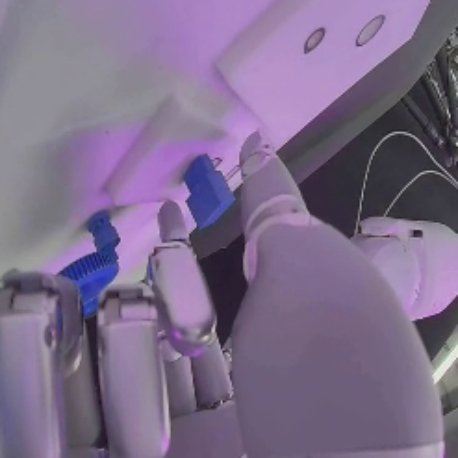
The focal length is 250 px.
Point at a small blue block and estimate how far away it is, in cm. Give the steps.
Position in the image: (210, 195)
Endpoints: (187, 200), (223, 180)
Apparent size = sqrt((223 - 187)^2 + (200 - 180)^2) = 41 px
Actual size ≈ 2.1 cm
Distance from the camera = focal length * actual size / apparent size = 250 * 2.1 / 41 = 12.8 cm
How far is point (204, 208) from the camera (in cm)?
12.8
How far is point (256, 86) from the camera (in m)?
0.105
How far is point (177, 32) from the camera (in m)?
0.064
